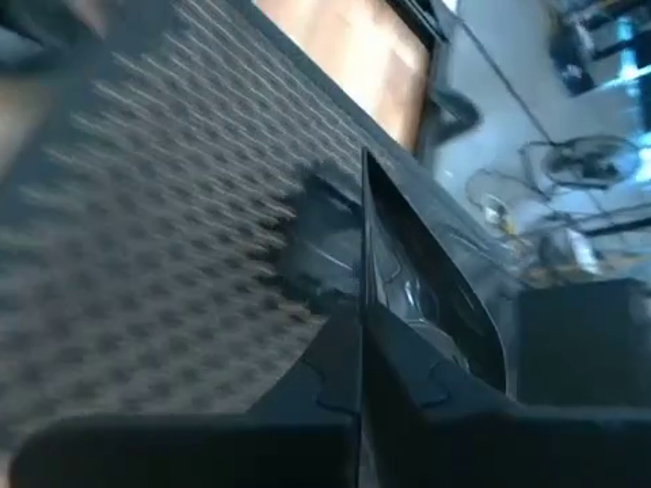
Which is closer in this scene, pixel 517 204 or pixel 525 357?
pixel 525 357

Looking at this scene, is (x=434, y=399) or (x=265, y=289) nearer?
(x=434, y=399)

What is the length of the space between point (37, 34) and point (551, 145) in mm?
3266

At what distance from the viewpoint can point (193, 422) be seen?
1.36 inches

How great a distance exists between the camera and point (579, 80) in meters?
3.663

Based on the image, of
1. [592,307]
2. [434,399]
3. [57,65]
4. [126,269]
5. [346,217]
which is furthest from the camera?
[592,307]

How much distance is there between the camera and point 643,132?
150.34 inches

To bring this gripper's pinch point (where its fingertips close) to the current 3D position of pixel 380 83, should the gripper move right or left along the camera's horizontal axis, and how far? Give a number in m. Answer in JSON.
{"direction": "right", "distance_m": 0.055}

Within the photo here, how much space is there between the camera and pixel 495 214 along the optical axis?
2460 mm

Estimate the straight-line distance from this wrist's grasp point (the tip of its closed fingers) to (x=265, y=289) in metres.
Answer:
0.089

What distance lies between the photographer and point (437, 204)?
0.961 feet

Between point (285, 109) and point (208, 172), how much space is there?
0.195 feet

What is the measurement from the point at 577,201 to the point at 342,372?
3649 mm

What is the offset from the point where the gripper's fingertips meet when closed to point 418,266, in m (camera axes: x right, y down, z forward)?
(0.020, -0.013, 0.026)

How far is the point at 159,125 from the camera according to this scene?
0.563ft

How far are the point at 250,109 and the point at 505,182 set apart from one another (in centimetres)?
267.7

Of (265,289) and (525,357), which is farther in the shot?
(525,357)

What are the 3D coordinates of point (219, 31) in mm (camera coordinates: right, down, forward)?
(-49, -97, 200)

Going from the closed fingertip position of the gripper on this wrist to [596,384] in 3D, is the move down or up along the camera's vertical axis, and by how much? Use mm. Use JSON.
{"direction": "down", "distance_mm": 606}

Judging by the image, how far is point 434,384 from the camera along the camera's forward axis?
0.218ft

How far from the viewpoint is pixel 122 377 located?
5.70 inches

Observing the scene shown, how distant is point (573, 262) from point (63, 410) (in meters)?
2.985

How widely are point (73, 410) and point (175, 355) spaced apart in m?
0.036

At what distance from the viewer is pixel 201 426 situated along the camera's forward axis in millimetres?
34

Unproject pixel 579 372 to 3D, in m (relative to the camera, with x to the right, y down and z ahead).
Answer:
(1.169, 0.590, 2.023)

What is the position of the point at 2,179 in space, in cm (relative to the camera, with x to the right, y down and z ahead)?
(-10.0, -2.0, 13.3)

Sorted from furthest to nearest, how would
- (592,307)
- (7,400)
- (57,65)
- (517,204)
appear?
(517,204) > (592,307) > (57,65) > (7,400)
